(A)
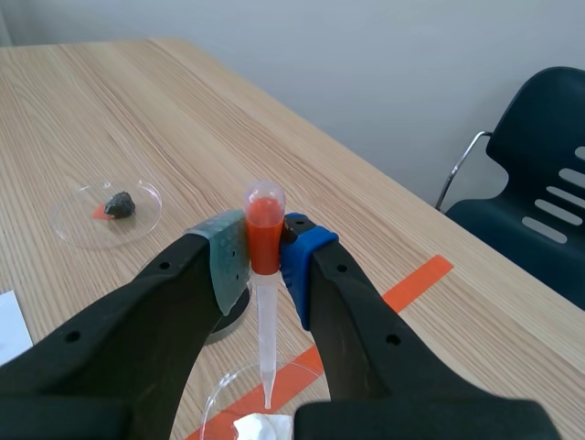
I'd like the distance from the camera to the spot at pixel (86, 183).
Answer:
About 14.1 inches
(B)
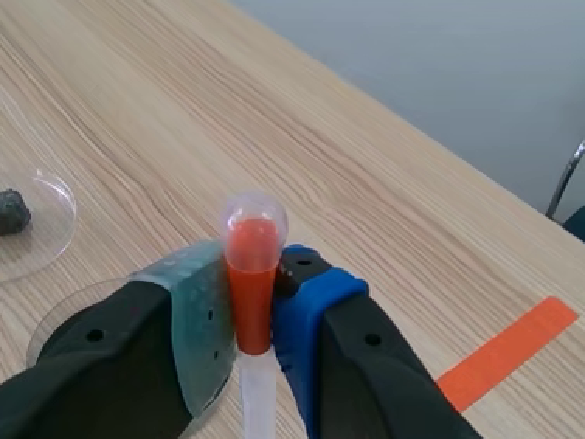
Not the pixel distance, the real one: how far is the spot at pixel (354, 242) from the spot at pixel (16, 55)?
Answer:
About 12.4 inches
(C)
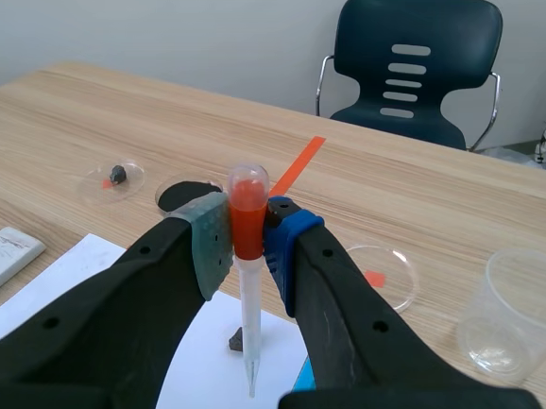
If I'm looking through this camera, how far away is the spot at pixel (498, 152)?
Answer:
About 64.0 inches
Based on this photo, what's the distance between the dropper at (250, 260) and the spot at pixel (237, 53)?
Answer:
About 45.2 inches
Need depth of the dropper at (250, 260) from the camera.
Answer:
About 4.6 inches
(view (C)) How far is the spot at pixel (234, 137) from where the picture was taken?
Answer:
About 24.0 inches
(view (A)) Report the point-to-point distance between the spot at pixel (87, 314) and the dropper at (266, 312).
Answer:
About 2.8 inches
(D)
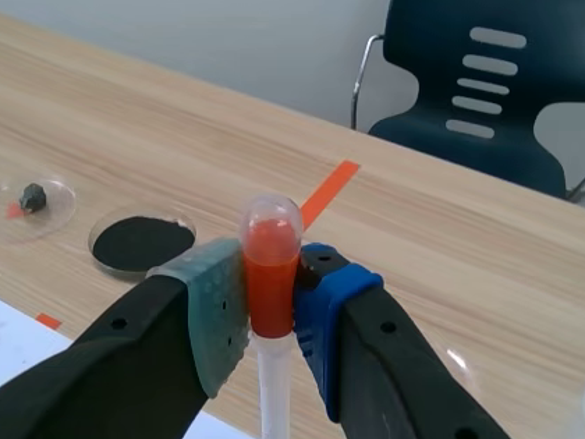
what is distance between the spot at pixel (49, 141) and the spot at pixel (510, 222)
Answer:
About 19.1 inches
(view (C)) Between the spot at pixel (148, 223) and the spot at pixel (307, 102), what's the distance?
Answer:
About 38.0 inches
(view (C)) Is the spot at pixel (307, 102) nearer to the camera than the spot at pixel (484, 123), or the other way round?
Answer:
The spot at pixel (307, 102)
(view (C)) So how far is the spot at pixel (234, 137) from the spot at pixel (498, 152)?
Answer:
About 58.6 inches
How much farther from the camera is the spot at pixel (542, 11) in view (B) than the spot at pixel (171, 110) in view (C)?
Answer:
7.5 inches
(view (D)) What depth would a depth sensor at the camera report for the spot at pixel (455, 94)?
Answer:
About 46.1 inches
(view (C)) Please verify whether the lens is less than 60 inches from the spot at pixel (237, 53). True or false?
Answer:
True
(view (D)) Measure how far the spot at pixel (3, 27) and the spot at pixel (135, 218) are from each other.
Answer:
About 19.9 inches
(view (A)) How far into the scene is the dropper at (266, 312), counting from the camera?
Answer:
About 5.1 inches
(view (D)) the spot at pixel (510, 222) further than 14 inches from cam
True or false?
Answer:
True
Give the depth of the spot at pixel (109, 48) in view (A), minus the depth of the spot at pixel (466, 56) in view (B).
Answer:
-12.1 inches
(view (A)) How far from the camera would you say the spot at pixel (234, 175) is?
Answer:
About 16.0 inches
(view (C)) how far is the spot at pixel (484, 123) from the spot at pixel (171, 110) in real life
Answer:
About 53.7 inches
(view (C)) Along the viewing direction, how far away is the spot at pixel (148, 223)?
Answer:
About 18.4 inches
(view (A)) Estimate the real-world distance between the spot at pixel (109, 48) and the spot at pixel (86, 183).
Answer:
About 16.4 inches
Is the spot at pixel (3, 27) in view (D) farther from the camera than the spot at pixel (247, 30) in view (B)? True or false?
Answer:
True
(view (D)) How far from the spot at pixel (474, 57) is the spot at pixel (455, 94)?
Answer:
About 3.8 inches
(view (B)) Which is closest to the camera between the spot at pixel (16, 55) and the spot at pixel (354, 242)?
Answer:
The spot at pixel (354, 242)
